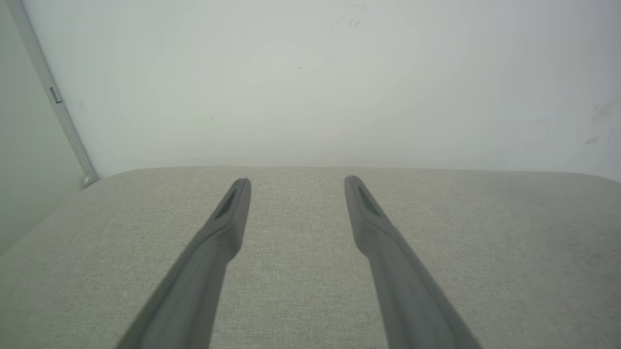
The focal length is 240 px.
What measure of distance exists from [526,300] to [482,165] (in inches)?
21.04

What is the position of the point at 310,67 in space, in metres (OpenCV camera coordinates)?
(0.003, -0.217, 0.520)

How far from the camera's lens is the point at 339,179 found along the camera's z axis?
1.360 feet

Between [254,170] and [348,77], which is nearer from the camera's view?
[254,170]

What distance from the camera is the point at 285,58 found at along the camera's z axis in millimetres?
509

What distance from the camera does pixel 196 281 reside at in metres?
0.061

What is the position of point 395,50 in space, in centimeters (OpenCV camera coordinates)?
(18.4, -25.0, 50.7)

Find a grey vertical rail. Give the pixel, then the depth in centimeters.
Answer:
[49,92], 49.5 centimeters

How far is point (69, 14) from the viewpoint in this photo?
1.466 feet

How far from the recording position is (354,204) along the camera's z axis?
0.090 meters

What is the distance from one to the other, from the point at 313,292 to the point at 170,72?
1.750ft

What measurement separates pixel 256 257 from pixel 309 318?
85 millimetres

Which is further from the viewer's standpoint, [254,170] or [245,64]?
[245,64]

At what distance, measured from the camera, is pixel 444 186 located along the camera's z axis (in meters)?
0.402

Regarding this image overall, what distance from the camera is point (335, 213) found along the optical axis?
0.327 m

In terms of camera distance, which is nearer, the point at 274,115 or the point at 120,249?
the point at 120,249

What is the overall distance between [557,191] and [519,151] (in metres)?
0.286

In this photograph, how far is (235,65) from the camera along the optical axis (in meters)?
0.513
